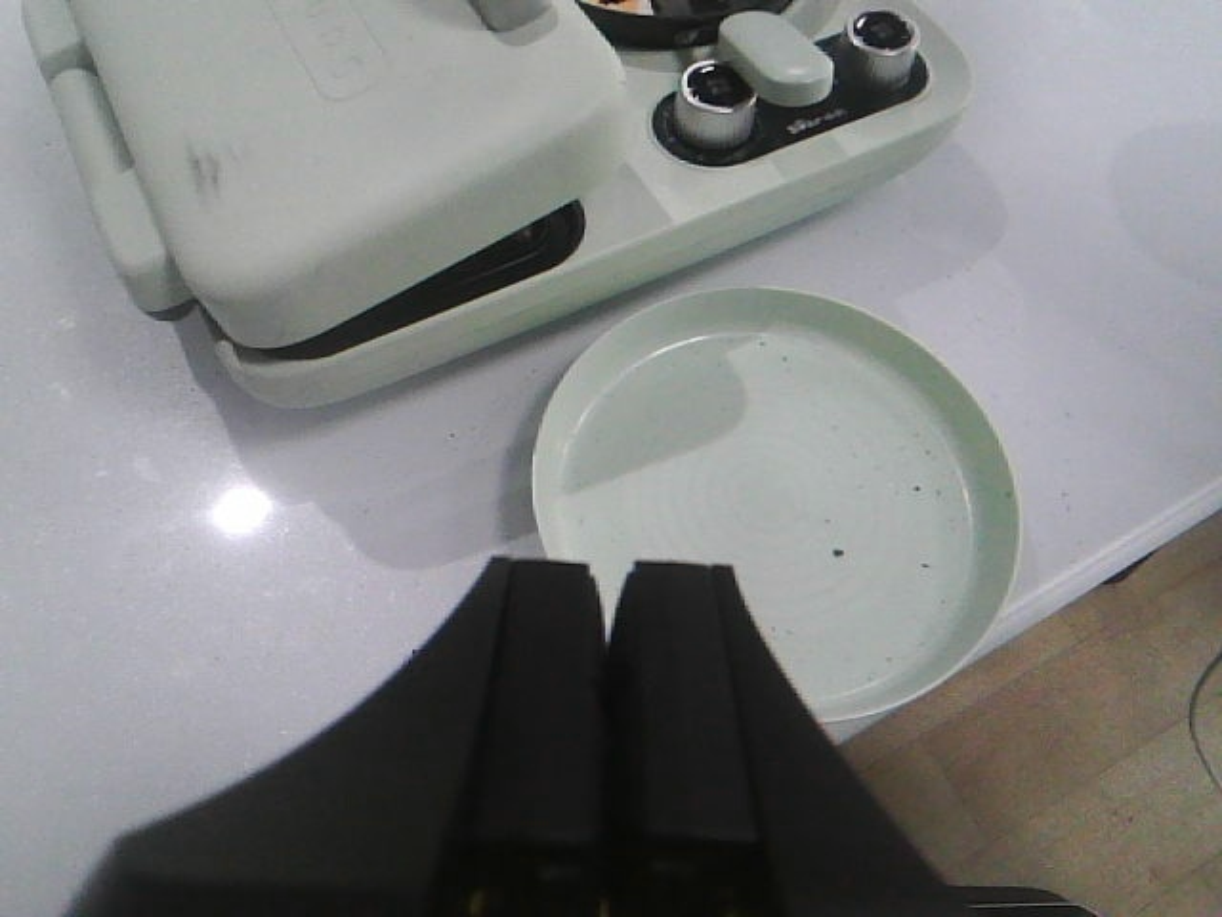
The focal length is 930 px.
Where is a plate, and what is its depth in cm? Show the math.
Location: (774, 434)
Endpoints: (567, 372), (1004, 599)
Size in the image = √((1004 - 567)² + (599 - 372)²) = 492 px
Actual size ≈ 18.4 cm
Depth = focal length × actual size / size in the image = 930 × 18.4 / 492 = 34.8 cm
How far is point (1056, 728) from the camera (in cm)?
112.3
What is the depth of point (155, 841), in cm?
6.3
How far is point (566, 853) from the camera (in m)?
0.07
